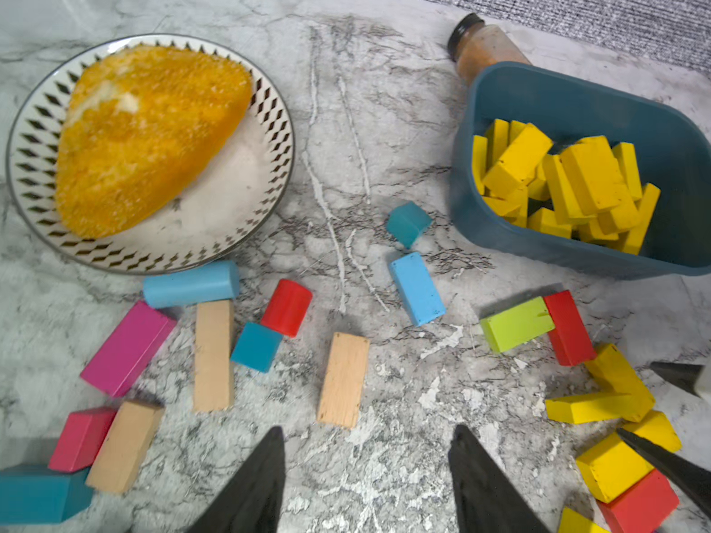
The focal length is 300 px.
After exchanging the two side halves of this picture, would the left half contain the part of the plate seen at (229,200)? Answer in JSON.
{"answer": "no"}

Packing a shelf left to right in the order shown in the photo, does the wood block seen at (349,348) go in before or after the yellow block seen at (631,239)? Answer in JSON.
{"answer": "before"}

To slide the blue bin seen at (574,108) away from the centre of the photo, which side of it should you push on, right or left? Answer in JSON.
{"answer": "left"}

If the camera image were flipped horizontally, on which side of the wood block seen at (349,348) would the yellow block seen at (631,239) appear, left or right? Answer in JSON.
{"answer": "left"}

